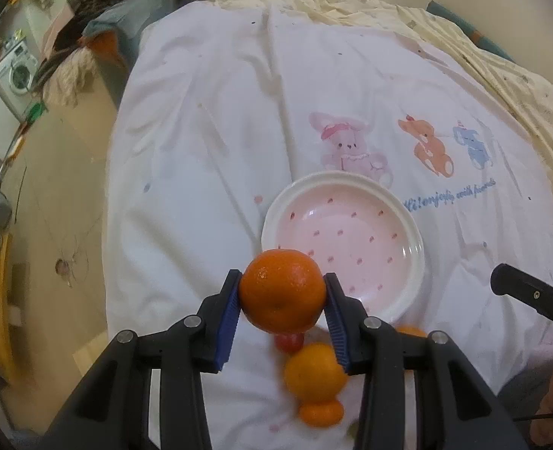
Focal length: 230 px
Can you see whether the spot at pixel 295,58 or the spot at pixel 387,161 is farther from the camera?
Answer:
The spot at pixel 295,58
Guess how far the spot at pixel 141,344 is from the lens.
Answer:
6.6 centimetres
Compare the depth of the spot at pixel 454,123 and the spot at pixel 285,239; which is closer to the camera?
Answer:
The spot at pixel 285,239
